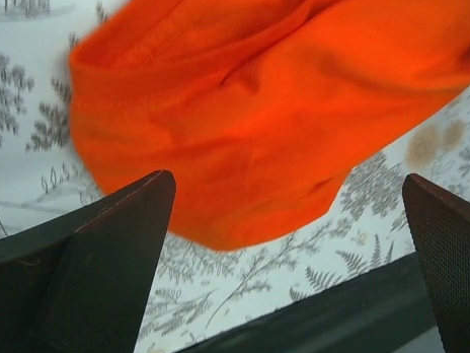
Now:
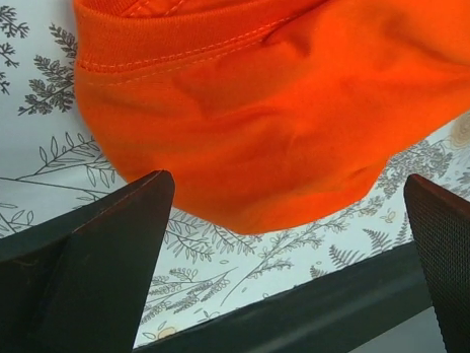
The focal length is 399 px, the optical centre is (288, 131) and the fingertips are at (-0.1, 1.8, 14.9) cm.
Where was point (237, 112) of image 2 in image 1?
[203, 141]
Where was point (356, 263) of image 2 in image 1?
[334, 286]
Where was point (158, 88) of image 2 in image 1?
[137, 124]
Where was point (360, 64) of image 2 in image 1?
[304, 97]
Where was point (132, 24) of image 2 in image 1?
[113, 74]
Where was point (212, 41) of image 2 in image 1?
[178, 83]
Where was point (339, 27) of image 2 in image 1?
[283, 69]
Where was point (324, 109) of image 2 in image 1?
[278, 135]
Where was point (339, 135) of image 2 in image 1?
[292, 156]
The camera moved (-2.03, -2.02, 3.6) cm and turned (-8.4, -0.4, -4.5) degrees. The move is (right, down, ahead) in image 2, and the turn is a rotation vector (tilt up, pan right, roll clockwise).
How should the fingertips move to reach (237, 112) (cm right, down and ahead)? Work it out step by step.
In image 1: (203, 141)
Lens distortion: small
Corrected for the turn = (203, 141) rotated by (8.4, 0.4, 4.5) degrees = (207, 76)
Parallax in y = 76 − 112 = -36 px
Pixels from centre = 76 − 131 = -55 px
Depth = (focal length × move down − pixels from centre × move ahead) ÷ parallax = (399 × (-2.02) − (-55) × 3.6) ÷ (-36) = (-805.98 − (-198)) ÷ (-36) = -607.98 ÷ (-36) = 16.9 cm
Right of the camera = (x − centre x) × depth ÷ focal length = (237 − 288) × 16.9 ÷ 399 = -2.2 cm
Down from the camera = (y − centre y) × depth ÷ focal length = (112 − 131) × 16.9 ÷ 399 = -0.8 cm
Offset = (right, down, depth) − fingertips = (-2.2, -0.8, 16.9) − (-0.1, 1.8, 14.9) = (-2.1, -2.6, 2.0) cm
Between the fingers? no
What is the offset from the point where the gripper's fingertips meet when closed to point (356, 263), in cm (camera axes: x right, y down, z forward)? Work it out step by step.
In image 1: (334, 286)
Lens distortion: small
Corrected for the turn = (334, 286) rotated by (8.4, 0.4, 4.5) degrees = (325, 225)
Parallax in y = 225 − 263 = -38 px
Pixels from centre = 225 − 131 = 94 px
Depth = (focal length × move down − pixels from centre × move ahead) ÷ parallax = (399 × (-2.02) − 94 × 3.6) ÷ (-38) = (-805.98 − 338.4) ÷ (-38) = -1144.38 ÷ (-38) = 30.1 cm
Right of the camera = (x − centre x) × depth ÷ focal length = (356 − 288) × 30.1 ÷ 399 = 5.1 cm
Down from the camera = (y − centre y) × depth ÷ focal length = (263 − 131) × 30.1 ÷ 399 = 10.0 cm
Offset = (right, down, depth) − fingertips = (5.1, 10.0, 30.1) − (-0.1, 1.8, 14.9) = (5.2, 8.2, 15.2) cm
Between the fingers? no
